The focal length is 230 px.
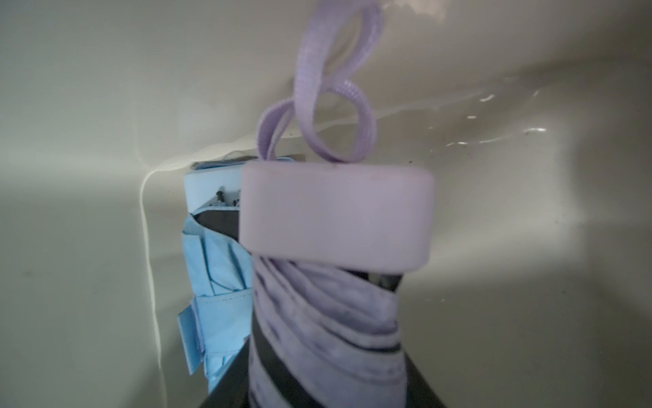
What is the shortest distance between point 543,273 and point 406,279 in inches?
2.64

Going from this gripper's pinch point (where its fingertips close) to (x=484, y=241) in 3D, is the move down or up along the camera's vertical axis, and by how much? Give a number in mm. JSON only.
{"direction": "up", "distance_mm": 30}

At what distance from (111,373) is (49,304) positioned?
51 mm

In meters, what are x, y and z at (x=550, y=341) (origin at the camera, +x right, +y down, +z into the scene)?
(0.119, 0.068, 0.118)

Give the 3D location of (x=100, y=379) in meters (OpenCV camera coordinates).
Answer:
(-0.125, 0.095, 0.130)

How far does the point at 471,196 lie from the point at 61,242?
0.221 metres

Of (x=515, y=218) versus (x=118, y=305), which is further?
(x=118, y=305)

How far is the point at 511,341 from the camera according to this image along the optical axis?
0.123 metres

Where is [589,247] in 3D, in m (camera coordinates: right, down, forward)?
(0.130, 0.021, 0.110)

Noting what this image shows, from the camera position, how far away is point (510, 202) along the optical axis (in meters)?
0.120

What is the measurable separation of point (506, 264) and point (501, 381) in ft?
0.199

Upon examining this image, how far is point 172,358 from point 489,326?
0.676 feet

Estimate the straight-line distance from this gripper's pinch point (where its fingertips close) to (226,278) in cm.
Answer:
5.8

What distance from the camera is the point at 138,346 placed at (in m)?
0.148

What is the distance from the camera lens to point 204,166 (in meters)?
0.134

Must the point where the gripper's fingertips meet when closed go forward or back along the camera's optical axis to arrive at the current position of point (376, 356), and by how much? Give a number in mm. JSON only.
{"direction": "back", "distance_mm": 37}

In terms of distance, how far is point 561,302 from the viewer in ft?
0.379

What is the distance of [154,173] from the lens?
151mm

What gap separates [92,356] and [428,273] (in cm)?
19.7

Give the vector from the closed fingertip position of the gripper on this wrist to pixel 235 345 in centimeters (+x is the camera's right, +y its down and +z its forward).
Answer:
(-4.6, 2.1, 2.7)

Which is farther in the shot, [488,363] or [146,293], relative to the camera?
[146,293]

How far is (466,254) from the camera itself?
0.129 m

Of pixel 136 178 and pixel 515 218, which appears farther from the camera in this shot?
pixel 136 178

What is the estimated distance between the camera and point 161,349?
0.158 m

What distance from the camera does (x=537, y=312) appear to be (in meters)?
0.119
